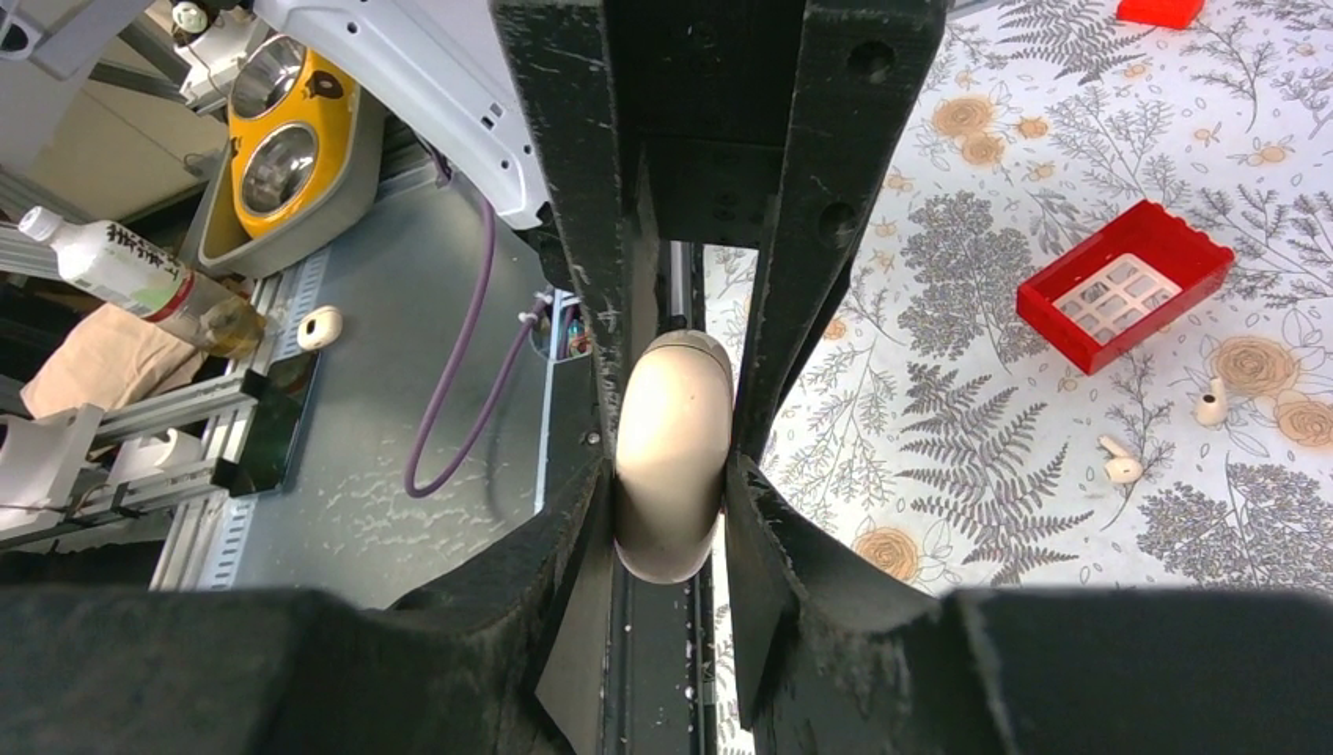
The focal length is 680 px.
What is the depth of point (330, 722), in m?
0.033
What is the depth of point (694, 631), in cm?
44.8
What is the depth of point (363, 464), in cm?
64.0
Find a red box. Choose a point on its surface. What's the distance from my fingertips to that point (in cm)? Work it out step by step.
Where the fingertips would meet: pixel (669, 469), depth ≈ 14.9 cm
Red box: pixel (1126, 282), depth ≈ 43.6 cm
Ahead = object depth − fingertip depth = 43.6 − 14.9 = 28.7 cm
Right of the fingertips ≈ 29.4 cm
Down from the fingertips ≈ -8.5 cm
Distance = √(ahead² + right² + down²) = √(28.7² + 29.4² + (-8.5)²) = 42.0 cm
